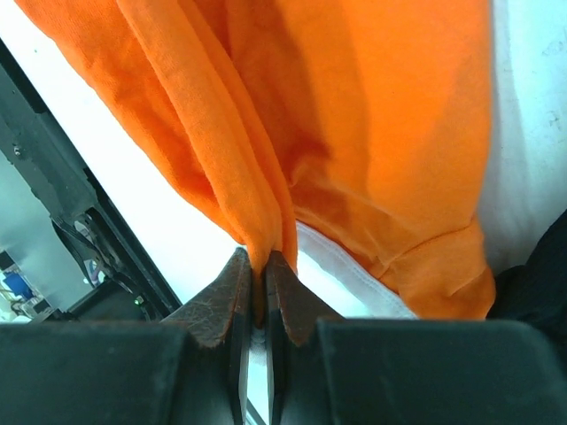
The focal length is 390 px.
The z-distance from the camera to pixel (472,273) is 15.0cm.
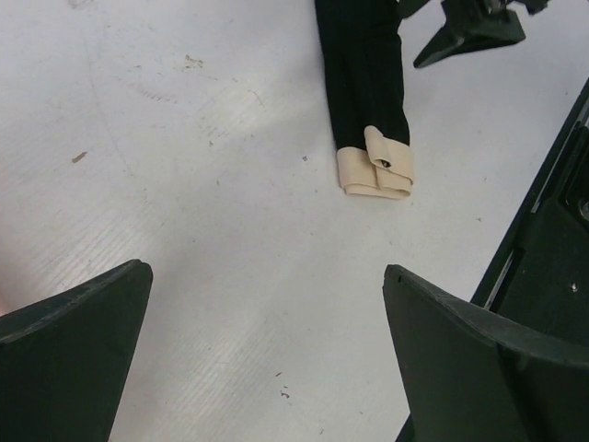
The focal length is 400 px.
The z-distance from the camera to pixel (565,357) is 6.6cm.
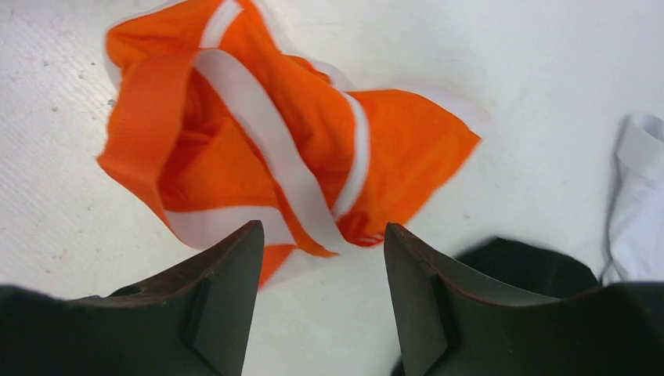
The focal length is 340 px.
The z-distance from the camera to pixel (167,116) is 14.1cm.
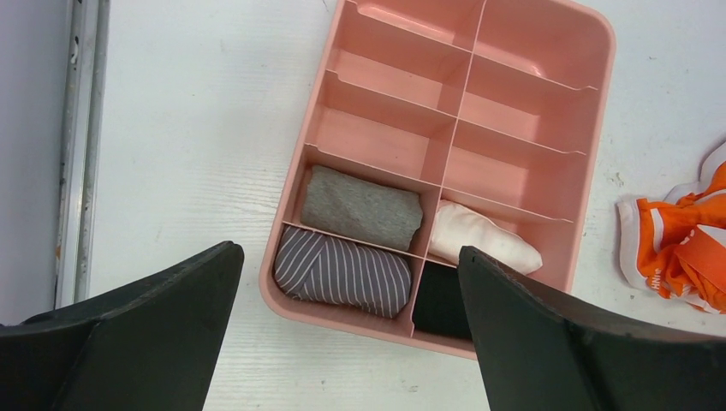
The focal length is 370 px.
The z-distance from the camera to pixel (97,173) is 32.3cm.
